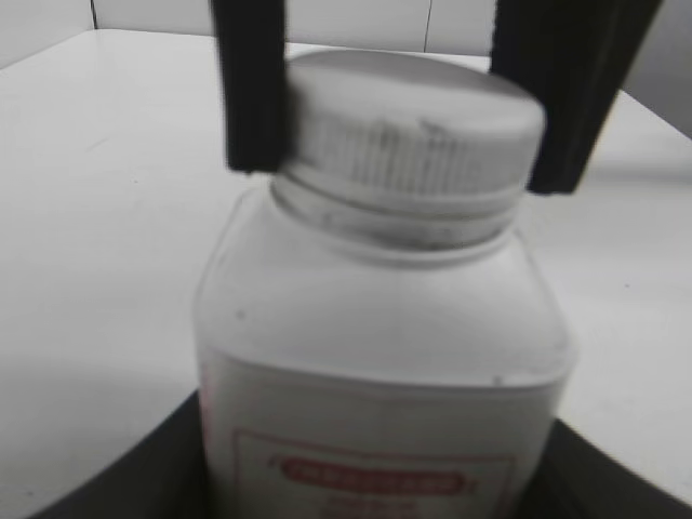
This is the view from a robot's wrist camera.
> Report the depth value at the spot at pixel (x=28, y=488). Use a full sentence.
The estimated depth of the spot at pixel (x=28, y=488) from the camera is 15.1 cm.
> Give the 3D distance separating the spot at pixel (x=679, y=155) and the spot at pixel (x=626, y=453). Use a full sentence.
A string stretched from the spot at pixel (x=679, y=155) to the spot at pixel (x=626, y=453) would measure 30.9 cm.
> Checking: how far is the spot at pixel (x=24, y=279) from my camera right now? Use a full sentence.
In camera coordinates, the spot at pixel (x=24, y=279) has a depth of 23.2 cm.
